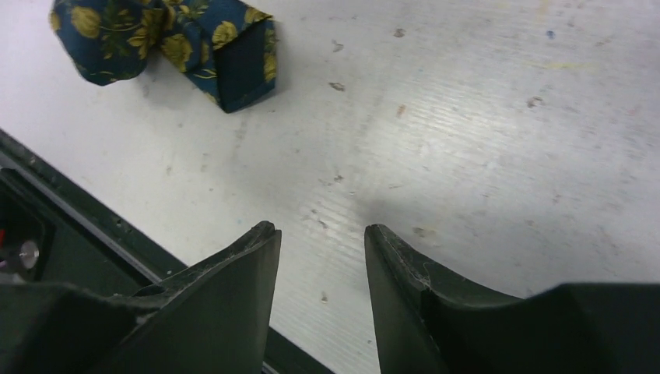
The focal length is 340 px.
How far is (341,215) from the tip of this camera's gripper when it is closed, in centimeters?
4.9

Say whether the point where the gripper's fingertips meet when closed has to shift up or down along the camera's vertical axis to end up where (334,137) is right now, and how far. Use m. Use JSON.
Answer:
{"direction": "up", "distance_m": 0.047}

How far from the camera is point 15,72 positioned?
14.90 inches

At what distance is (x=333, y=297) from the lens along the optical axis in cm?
19.9

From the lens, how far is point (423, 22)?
0.178 meters

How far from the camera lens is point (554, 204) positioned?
0.151 m

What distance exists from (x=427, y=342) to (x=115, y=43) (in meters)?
0.245

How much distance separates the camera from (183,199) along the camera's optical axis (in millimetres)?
256

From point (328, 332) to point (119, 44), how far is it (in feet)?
0.730

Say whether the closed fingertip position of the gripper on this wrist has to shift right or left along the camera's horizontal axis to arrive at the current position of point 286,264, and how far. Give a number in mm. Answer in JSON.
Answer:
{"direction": "left", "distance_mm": 23}

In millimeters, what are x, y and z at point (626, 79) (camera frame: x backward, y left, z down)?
(-141, -126, -45)

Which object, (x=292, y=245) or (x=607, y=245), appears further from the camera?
(x=292, y=245)

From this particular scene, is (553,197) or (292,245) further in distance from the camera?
(292,245)

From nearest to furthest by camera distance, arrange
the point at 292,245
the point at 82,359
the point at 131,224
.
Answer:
the point at 82,359 → the point at 292,245 → the point at 131,224

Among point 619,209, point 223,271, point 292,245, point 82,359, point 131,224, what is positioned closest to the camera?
point 82,359

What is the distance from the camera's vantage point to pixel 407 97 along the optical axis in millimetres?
181

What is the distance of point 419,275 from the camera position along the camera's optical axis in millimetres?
85

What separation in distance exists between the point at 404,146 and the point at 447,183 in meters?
0.030

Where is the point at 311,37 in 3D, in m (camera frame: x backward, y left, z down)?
(-0.209, 0.010, -0.092)

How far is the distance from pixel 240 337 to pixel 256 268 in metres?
0.022

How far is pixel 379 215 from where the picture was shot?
0.187 metres

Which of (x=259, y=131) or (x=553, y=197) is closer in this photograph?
(x=553, y=197)

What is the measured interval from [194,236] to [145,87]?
13.4cm

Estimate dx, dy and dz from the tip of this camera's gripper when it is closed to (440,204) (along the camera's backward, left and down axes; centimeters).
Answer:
(-2.4, -6.1, -0.9)

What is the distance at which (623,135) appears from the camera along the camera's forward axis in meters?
0.141

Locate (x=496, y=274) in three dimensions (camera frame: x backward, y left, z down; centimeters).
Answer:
(-16.1, -8.1, 4.2)

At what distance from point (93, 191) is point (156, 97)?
0.116m
